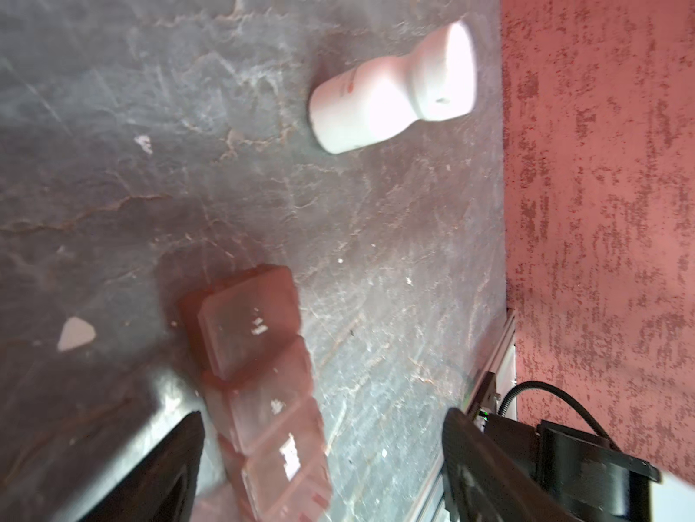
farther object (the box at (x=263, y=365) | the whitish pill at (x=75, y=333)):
The box.
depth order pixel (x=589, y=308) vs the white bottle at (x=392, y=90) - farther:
Pixel (x=589, y=308).
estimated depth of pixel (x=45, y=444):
7.5 cm.
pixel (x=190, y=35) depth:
10.4 cm.
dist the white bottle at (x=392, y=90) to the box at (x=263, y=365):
11.7 cm.
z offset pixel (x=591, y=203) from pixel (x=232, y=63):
41.4 cm.
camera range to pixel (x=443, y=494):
33.1 cm.
